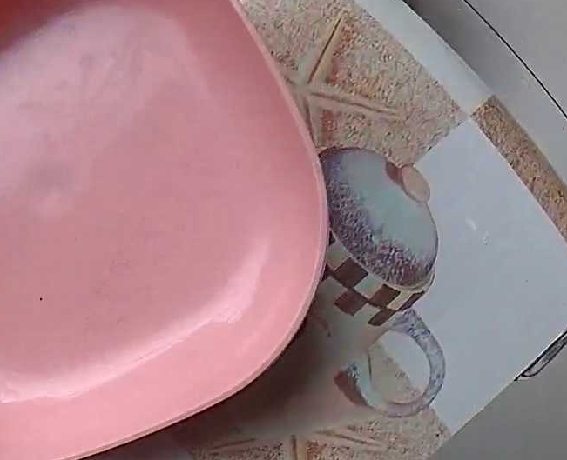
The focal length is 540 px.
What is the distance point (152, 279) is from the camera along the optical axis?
12.0cm

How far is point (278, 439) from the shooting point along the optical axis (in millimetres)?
121

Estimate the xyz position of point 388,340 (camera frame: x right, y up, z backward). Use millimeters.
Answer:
(25, -25, -121)

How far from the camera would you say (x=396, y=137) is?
12.2 cm

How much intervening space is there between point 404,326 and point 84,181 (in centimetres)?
8.2

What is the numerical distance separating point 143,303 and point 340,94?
67mm

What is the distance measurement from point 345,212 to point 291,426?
5.2cm

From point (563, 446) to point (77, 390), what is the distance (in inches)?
29.23

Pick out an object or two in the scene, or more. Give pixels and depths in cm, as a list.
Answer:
- pink squarish plate (76, 183): 12.1 cm

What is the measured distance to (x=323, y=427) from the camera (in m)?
0.121

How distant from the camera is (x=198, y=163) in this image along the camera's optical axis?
12.0 centimetres

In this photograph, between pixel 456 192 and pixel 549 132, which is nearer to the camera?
pixel 456 192

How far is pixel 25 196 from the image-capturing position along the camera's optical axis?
12.1 cm

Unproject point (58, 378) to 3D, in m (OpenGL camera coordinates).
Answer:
(-0.055, -0.035, -0.120)

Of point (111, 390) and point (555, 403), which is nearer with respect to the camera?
point (111, 390)

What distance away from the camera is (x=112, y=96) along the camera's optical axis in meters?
0.120

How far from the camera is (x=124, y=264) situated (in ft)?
0.394
